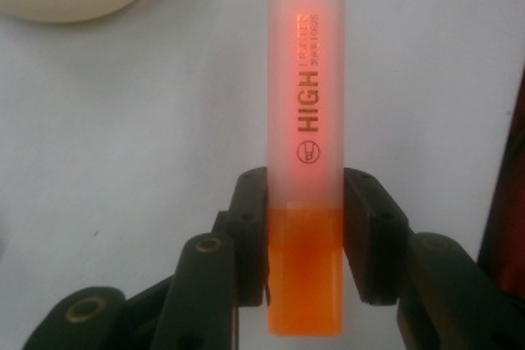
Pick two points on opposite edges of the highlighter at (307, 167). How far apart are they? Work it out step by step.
True span: about 2.0 cm
Endpoints: (267, 167), (341, 167)
Span in the image = 341 - 267 = 74 px
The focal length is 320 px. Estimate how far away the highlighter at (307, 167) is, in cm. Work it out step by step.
Distance = focal length * true span / span in the image = 320 * 2.0 / 74 = 8.6 cm
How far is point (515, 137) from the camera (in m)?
0.230
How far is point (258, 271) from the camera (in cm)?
7.3
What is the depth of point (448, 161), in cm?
15.4
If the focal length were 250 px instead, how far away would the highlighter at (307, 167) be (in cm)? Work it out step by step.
Distance = focal length * true span / span in the image = 250 * 2.0 / 74 = 6.8 cm
